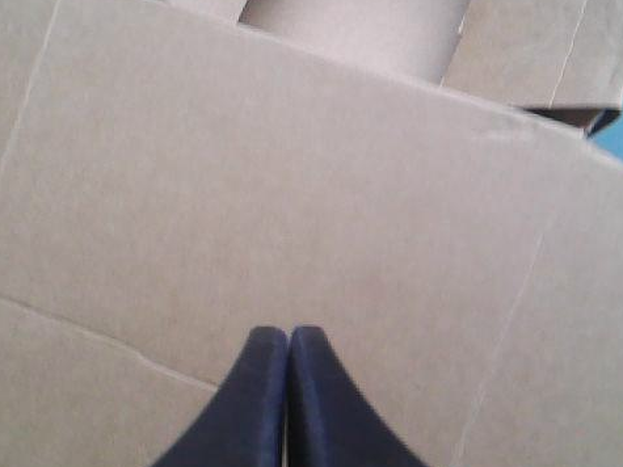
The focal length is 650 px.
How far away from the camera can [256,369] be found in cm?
10.0

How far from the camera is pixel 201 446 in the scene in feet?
0.26

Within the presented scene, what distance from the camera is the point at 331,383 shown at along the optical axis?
97mm

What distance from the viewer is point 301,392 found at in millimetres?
97

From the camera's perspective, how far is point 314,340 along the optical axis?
0.373 feet

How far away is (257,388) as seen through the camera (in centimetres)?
9.4

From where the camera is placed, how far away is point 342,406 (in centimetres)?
9.1
